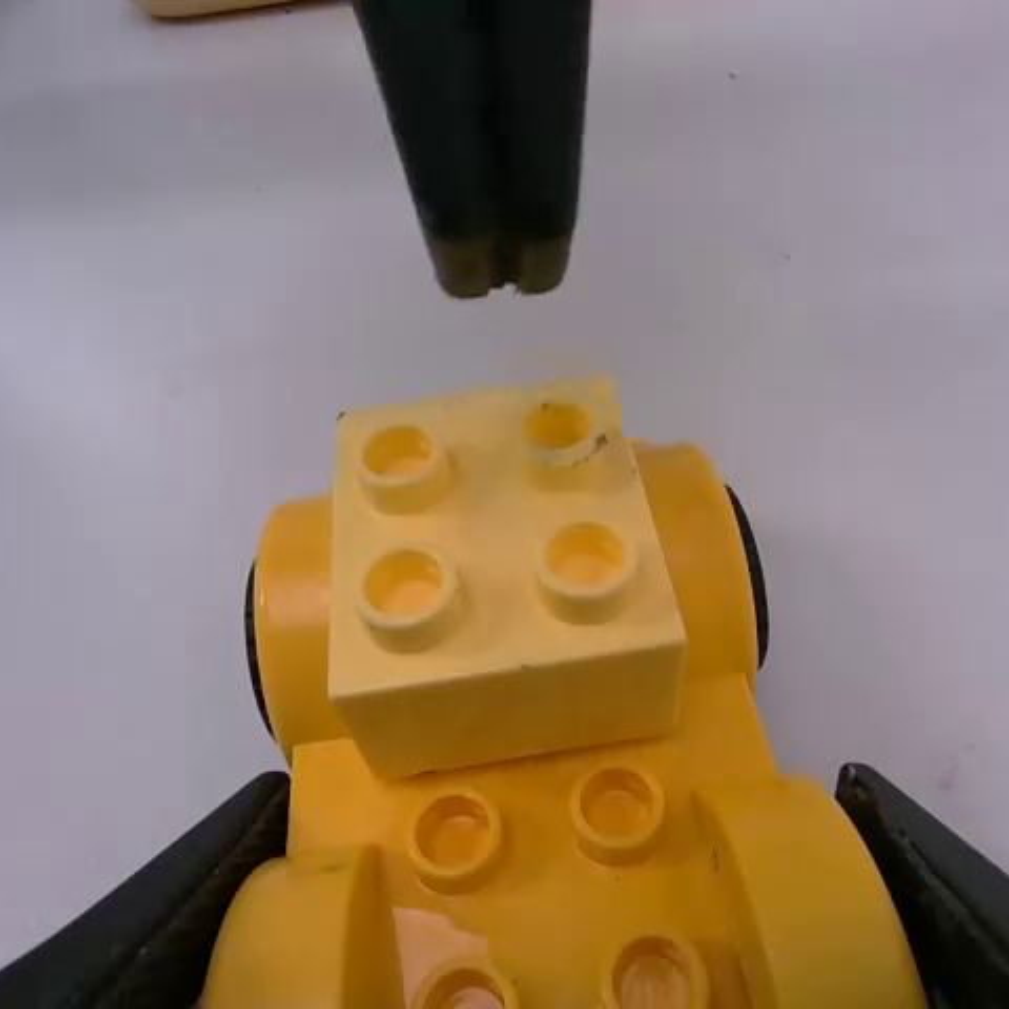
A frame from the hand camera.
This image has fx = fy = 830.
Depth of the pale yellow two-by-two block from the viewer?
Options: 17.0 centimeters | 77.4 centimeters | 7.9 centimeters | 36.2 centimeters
7.9 centimeters
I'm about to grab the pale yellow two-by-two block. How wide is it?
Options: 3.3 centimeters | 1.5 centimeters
3.3 centimeters
